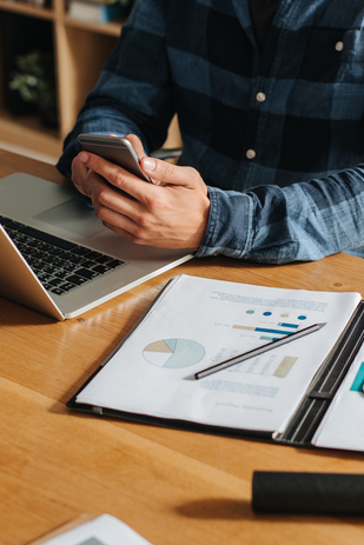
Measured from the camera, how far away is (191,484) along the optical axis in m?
0.83

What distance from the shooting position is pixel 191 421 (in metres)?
0.89

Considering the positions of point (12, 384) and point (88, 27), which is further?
point (88, 27)

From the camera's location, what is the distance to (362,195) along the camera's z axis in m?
1.20

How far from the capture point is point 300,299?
3.49ft

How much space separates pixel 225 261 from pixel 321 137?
0.37 metres

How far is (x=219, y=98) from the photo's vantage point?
152 cm

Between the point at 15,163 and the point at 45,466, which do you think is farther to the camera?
the point at 15,163

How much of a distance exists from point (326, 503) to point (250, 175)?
0.78 metres

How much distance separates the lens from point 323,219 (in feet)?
3.84

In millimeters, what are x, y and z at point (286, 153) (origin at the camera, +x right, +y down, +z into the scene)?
(144, -164, 1485)

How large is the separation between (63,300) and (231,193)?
22 centimetres

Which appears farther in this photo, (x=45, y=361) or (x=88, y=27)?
(x=88, y=27)

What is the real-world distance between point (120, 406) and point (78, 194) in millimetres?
473

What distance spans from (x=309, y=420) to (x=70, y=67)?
2.34m

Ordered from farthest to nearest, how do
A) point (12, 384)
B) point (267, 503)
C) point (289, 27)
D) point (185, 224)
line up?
point (289, 27)
point (185, 224)
point (12, 384)
point (267, 503)

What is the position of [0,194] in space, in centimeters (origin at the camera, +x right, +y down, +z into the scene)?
(-22, -10, 133)

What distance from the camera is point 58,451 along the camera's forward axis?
2.85 feet

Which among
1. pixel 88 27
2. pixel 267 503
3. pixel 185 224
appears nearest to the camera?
pixel 267 503

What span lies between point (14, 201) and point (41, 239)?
0.37 ft

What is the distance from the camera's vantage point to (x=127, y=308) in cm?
107

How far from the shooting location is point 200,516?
2.60 ft

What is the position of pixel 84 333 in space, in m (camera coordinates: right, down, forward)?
(-0.09, 0.06, 1.03)
